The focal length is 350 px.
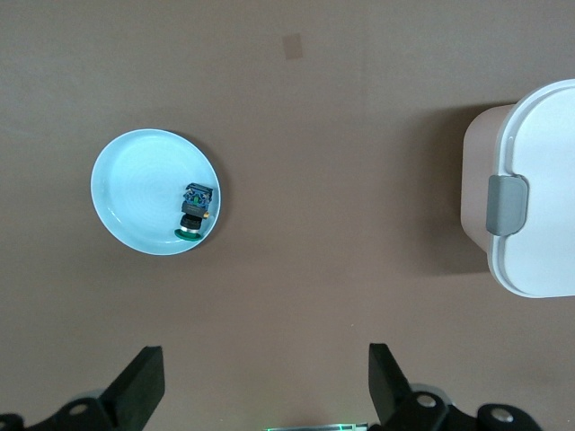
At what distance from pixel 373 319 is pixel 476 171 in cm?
28.1

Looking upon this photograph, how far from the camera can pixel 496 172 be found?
36.3 cm

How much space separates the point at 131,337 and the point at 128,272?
0.12 meters

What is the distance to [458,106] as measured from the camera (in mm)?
478

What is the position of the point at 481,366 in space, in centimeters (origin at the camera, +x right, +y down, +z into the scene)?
(33.2, 25.7, 60.0)

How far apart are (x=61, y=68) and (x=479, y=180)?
22.16 inches

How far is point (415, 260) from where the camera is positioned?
1.783 ft

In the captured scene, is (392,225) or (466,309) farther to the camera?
(466,309)

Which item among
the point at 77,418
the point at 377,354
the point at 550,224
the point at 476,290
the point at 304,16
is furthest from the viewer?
the point at 476,290

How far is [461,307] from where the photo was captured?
56.8 centimetres

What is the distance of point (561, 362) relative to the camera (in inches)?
23.56

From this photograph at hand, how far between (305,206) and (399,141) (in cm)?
16.4

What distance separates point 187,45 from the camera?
455mm

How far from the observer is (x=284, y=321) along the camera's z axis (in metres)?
0.57

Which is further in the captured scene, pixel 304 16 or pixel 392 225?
pixel 392 225

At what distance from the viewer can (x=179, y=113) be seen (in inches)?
18.89

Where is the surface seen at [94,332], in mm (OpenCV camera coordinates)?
(-328, 190, 578)

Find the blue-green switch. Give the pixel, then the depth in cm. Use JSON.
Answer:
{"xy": [195, 211], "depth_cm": 49.0}

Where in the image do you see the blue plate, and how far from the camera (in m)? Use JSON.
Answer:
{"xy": [136, 189], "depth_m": 0.509}
